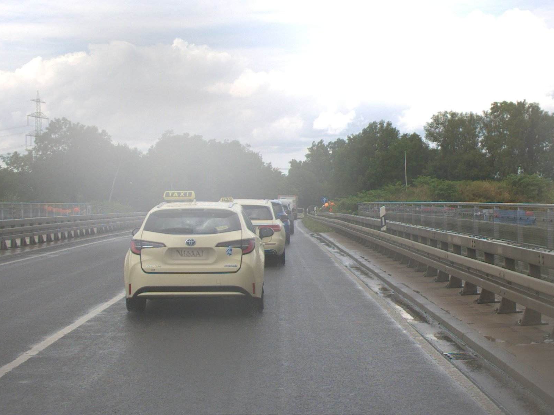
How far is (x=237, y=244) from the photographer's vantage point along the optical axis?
14282mm

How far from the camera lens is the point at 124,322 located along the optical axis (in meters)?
14.1

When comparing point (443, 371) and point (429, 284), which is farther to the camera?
point (429, 284)

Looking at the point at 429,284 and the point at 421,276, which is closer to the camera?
the point at 429,284

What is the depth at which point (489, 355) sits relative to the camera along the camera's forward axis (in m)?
11.2

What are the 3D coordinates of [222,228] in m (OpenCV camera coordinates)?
(-0.67, 0.25, 14.45)

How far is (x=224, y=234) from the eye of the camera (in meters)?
14.3

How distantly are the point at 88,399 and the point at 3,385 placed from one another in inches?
35.7

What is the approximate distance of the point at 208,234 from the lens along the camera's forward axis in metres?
14.3

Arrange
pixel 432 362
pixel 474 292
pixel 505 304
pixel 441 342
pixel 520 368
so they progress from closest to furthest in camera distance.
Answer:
pixel 520 368
pixel 432 362
pixel 441 342
pixel 505 304
pixel 474 292

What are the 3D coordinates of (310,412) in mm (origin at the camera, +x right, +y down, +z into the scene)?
(234, 1426, 8290)

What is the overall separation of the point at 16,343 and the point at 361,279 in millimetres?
10369

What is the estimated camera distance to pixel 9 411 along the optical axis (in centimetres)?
832

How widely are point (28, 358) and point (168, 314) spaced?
3921mm

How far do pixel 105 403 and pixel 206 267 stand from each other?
18.4 ft

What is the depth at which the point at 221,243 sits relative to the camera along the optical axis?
1424cm

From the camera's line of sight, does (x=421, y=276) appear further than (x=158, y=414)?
Yes

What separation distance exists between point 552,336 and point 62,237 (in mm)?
29363

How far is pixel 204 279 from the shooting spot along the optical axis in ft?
45.9

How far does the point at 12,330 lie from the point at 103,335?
1255mm

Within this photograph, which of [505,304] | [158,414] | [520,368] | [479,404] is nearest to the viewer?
[158,414]

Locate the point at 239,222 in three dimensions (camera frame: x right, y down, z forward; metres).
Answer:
(-0.48, 0.20, 15.19)

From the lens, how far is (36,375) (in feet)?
32.6
